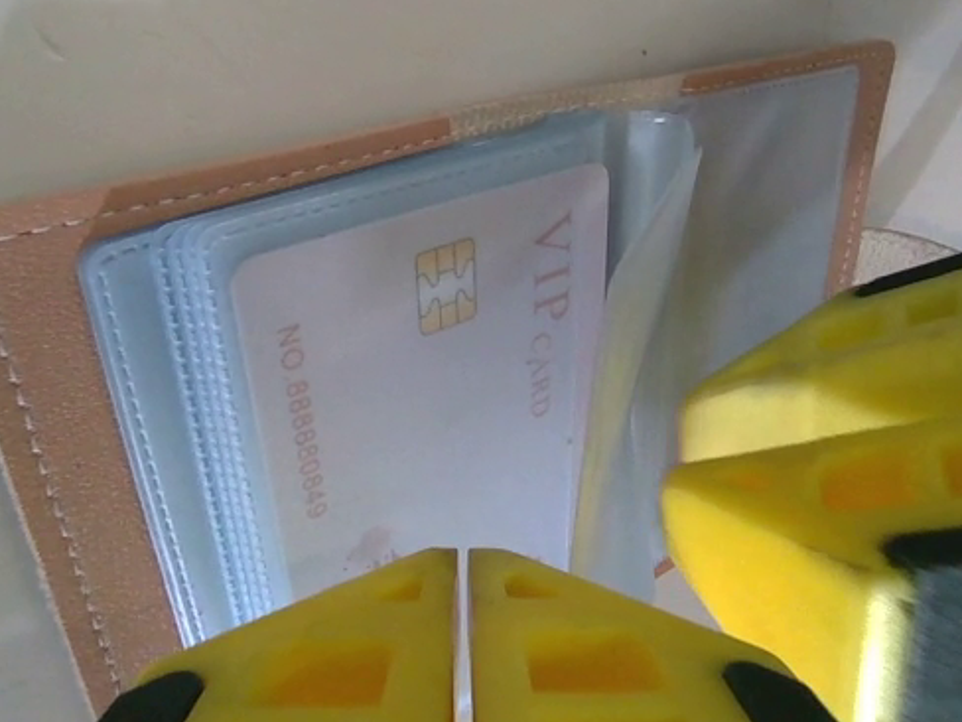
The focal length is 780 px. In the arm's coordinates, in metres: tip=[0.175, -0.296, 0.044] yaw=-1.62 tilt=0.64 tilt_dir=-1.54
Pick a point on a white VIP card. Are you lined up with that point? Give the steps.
White VIP card: at (412, 381)
Going straight down, the gripper lands at: (400, 526)
Offset right in the picture ≈ 0.002 m
Offset up in the picture ≈ 0.021 m
Picture right, in the arm's axes = (cos(yaw), sin(yaw)) = (cos(-1.62), sin(-1.62)) = (-0.049, -0.999)
Picture up, in the arm's axes = (-sin(yaw), cos(yaw)) = (0.999, -0.049)
Move = offset right × picture right + offset up × picture up = 0.002 × (-0.049, -0.999) + 0.021 × (0.999, -0.049) = (0.021, -0.003) m
New position = tip + move = (0.175, -0.296) + (0.021, -0.003) = (0.196, -0.299) m
Length of the move = √(0.021² + (-0.003)²) = 0.021 m
Lined up (within 0.02 m)? 0.021 ≥ 0.02, so no
